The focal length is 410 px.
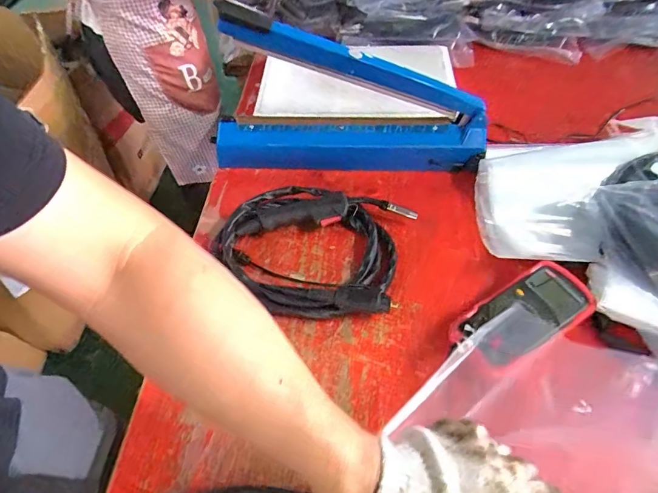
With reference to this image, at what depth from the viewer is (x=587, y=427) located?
479mm

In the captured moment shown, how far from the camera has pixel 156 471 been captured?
1.651 feet

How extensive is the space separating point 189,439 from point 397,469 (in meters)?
0.33

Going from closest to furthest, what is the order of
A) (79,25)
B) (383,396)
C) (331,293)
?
(383,396) < (331,293) < (79,25)

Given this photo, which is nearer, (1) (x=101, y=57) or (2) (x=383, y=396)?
(2) (x=383, y=396)

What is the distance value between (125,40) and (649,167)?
1.04m

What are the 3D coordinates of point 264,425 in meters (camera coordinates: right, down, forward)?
(-0.043, 0.120, 0.275)

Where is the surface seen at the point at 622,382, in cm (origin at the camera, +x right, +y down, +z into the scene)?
(33.5, 15.5, 47.0)

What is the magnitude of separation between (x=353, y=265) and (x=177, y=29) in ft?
2.21

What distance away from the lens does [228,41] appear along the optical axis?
3.276 feet

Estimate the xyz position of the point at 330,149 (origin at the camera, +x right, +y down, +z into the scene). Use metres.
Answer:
(0.003, -0.185, 0.787)

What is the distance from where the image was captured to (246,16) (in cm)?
60.8

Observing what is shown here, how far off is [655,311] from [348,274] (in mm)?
417

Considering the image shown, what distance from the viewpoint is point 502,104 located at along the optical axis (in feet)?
3.97

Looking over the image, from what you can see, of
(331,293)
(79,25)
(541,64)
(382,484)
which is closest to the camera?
(382,484)

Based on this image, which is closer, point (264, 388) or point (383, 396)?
point (264, 388)

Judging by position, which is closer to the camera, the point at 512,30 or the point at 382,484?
the point at 382,484

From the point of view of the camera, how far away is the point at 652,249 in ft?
1.84

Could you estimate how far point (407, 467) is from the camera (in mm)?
290

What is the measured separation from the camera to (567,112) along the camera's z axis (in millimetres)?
1234

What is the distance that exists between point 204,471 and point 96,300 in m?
0.34

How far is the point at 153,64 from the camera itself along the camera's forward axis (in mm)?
911

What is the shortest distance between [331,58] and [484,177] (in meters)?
0.34
